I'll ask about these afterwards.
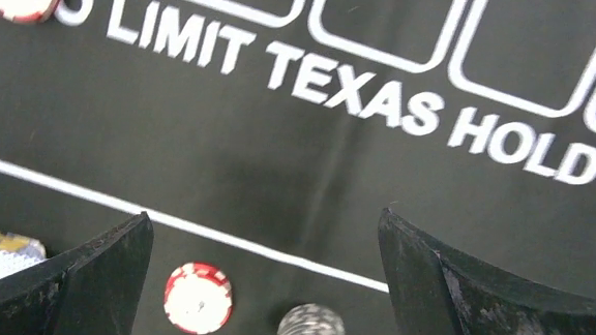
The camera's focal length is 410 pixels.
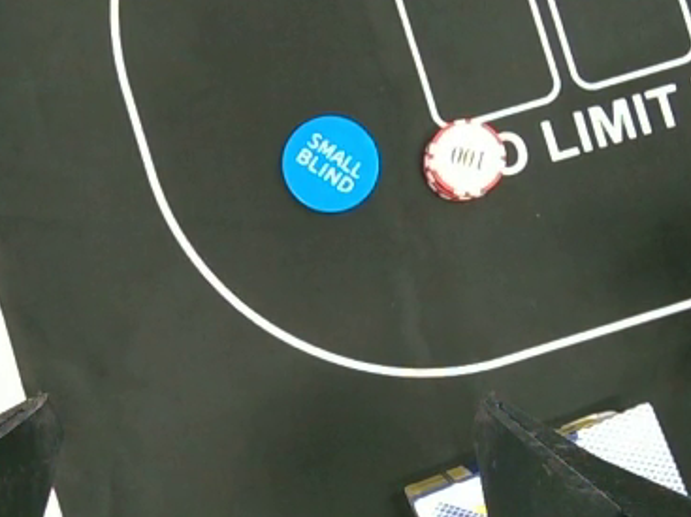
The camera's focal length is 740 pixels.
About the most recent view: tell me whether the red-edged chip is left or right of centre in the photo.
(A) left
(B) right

B

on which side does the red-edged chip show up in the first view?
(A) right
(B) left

B

